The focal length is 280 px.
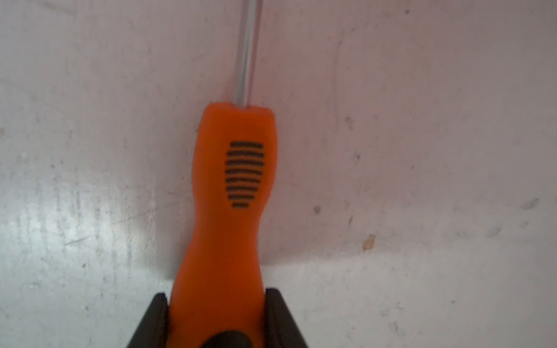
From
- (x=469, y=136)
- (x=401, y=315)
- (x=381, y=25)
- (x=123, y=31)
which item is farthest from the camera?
(x=401, y=315)

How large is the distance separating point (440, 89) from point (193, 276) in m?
0.094

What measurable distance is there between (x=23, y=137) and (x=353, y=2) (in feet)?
0.338

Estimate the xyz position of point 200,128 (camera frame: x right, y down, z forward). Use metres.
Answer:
(-0.023, -0.012, 0.077)

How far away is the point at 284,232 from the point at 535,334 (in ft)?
0.431

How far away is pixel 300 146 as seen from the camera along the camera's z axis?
0.096m

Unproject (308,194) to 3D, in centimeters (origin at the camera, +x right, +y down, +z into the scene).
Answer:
(0.9, 0.6, 10.4)

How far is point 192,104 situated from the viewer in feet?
0.266

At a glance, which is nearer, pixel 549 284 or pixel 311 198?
pixel 311 198

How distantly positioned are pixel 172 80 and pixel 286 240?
0.066 m

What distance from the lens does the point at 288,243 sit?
0.359 feet

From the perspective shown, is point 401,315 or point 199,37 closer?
point 199,37

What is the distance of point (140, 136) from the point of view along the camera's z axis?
0.080 m

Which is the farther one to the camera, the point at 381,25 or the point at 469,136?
the point at 469,136

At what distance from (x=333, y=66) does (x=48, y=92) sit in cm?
8.4

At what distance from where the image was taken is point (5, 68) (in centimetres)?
6.2

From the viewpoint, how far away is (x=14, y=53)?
62 millimetres

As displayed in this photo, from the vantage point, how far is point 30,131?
0.070m

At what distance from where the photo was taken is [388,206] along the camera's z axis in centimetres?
11.4

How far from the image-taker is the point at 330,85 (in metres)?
0.091

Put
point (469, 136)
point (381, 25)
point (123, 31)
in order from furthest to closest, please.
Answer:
point (469, 136) → point (381, 25) → point (123, 31)

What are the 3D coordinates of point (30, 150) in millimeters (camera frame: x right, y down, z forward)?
(-74, -6, 72)

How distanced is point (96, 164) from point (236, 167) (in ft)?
0.146
